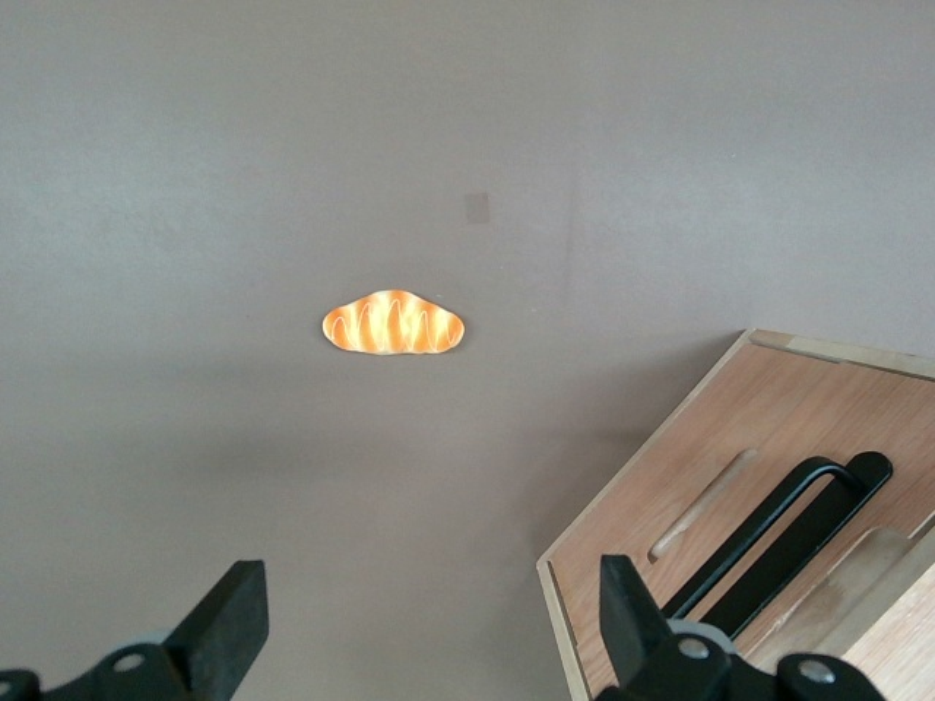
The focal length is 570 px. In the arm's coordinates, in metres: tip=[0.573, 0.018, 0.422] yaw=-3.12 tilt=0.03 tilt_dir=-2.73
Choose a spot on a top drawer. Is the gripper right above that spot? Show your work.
Top drawer: pixel (687, 542)
Going straight down, the gripper lands at: (445, 351)
Offset right in the image ≈ 0.179 m
Offset up in the image ≈ -0.126 m
Image right, in the arm's axes = (cos(yaw), sin(yaw)) = (cos(-3.12), sin(-3.12)) = (-1.000, -0.022)
Image up, in the arm's axes = (-sin(yaw), cos(yaw)) = (0.022, -1.000)
Move = offset right · image right + offset up · image up = 0.179 · (-1.000, -0.022) + (-0.126) · (0.022, -1.000) = (-0.182, 0.122) m
Goal = tip + move = (0.573, 0.018) + (-0.182, 0.122) = (0.391, 0.140) m
Distance to move = √((-0.182)² + 0.122²) = 0.219 m
Lined up (within 0.02 m)? 0.219 ≥ 0.02, so no
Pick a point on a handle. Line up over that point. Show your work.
Handle: pixel (794, 530)
Going straight down, the gripper lands at: (445, 351)
Offset right in the image ≈ 0.211 m
Offset up in the image ≈ -0.082 m
Image right, in the arm's axes = (cos(yaw), sin(yaw)) = (cos(-3.12), sin(-3.12)) = (-1.000, -0.022)
Image up, in the arm's axes = (-sin(yaw), cos(yaw)) = (0.022, -1.000)
Move = offset right · image right + offset up · image up = 0.211 · (-1.000, -0.022) + (-0.082) · (0.022, -1.000) = (-0.213, 0.077) m
Goal = tip + move = (0.573, 0.018) + (-0.213, 0.077) = (0.360, 0.095) m
Distance to move = √((-0.213)² + 0.077²) = 0.226 m
Already lined up (within 0.02 m)? 0.226 ≥ 0.02, so no
